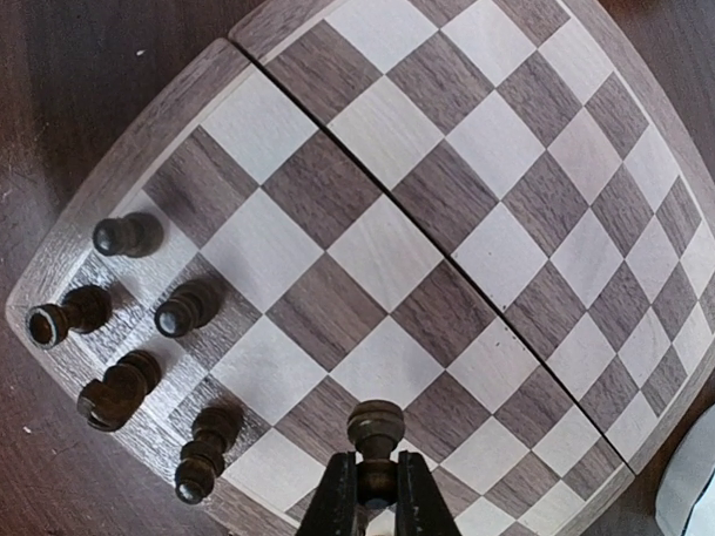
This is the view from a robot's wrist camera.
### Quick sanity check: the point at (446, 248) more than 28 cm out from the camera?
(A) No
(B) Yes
(A)

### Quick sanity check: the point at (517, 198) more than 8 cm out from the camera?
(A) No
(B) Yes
(B)

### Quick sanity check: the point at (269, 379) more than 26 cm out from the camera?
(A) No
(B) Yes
(A)

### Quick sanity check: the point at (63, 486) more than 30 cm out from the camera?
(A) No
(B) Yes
(A)

